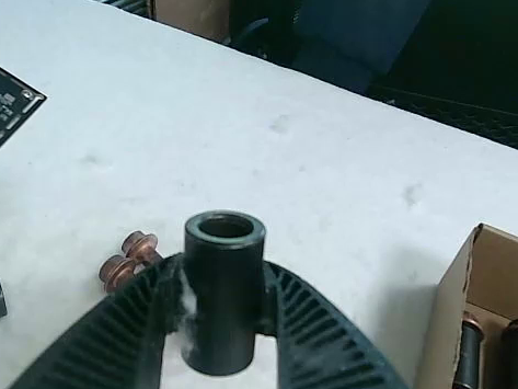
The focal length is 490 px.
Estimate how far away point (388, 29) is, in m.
0.459
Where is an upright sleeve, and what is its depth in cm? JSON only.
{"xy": [226, 246], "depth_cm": 11.8}
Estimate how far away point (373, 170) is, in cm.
36.7
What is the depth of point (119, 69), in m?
0.423
